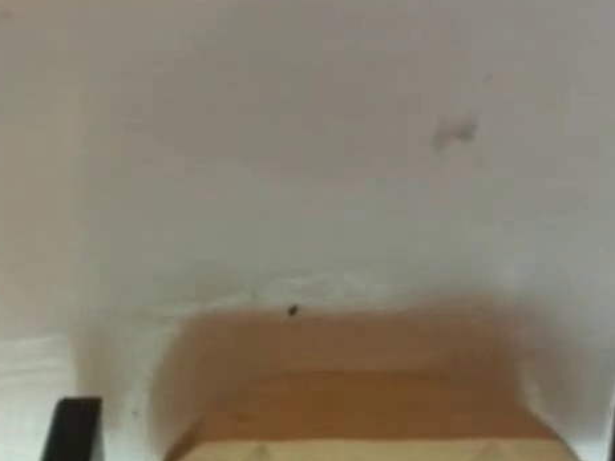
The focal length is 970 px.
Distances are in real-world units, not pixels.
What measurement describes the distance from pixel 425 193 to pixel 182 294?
4.2 cm

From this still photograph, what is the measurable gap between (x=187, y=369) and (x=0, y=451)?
0.124 ft

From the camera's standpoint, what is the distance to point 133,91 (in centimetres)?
14.8

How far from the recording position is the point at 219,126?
0.497 ft

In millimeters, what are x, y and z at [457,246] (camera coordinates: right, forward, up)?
(24, 162, -3)

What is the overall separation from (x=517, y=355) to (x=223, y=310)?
0.165 feet

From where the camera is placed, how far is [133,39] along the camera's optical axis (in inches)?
5.73

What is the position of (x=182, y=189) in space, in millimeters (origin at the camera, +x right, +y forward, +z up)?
(-20, 154, 7)

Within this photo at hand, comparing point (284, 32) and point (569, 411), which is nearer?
point (284, 32)

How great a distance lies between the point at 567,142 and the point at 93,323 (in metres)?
0.08

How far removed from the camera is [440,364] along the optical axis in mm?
169

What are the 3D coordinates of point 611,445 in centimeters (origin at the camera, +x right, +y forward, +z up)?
(5.0, 16.9, -3.6)

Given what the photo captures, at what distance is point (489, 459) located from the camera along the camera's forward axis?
0.498 ft

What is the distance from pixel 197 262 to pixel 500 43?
2.24 inches

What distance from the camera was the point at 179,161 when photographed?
153 millimetres

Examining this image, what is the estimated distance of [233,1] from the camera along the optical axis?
0.14 meters

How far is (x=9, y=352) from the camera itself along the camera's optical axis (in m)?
0.16

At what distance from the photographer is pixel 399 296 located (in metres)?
0.16
